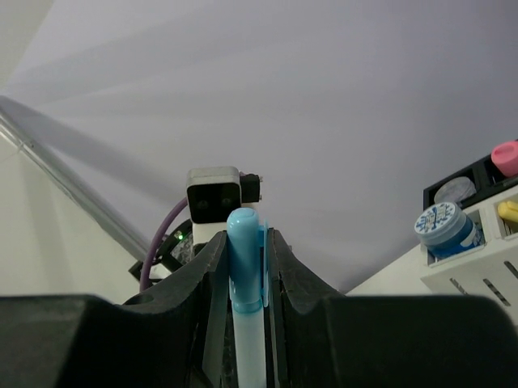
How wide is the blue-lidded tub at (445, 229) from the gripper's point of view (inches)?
Around 2.5 inches.

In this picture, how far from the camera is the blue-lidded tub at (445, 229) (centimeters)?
Around 39.0 centimeters.

